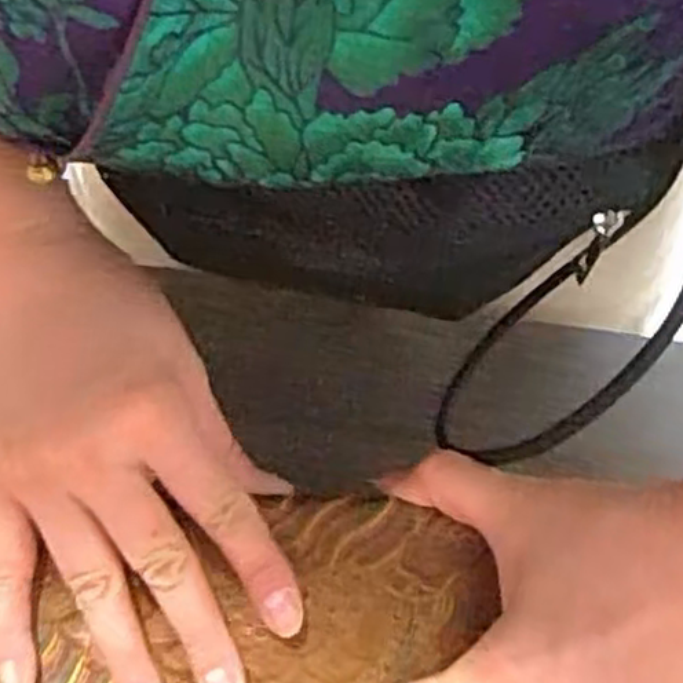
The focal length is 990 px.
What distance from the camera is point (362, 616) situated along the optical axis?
0.337 meters

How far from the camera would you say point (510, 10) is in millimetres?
209

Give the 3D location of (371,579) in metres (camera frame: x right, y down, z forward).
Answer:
(0.010, 0.079, 0.341)

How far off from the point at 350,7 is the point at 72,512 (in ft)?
0.617

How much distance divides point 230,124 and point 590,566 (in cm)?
16.3

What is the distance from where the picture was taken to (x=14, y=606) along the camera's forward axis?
0.326 m

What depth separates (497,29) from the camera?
0.214 metres

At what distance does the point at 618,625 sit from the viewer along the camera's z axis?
0.280 metres

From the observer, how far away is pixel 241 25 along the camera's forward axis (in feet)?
0.753

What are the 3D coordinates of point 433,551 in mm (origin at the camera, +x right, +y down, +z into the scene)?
(31, 71, 346)

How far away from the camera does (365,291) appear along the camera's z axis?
428mm

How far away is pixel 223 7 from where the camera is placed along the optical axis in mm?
226

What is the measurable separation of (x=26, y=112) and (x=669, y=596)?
22.0 centimetres

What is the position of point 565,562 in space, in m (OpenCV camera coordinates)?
(0.066, 0.064, 0.300)

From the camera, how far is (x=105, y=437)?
0.306m
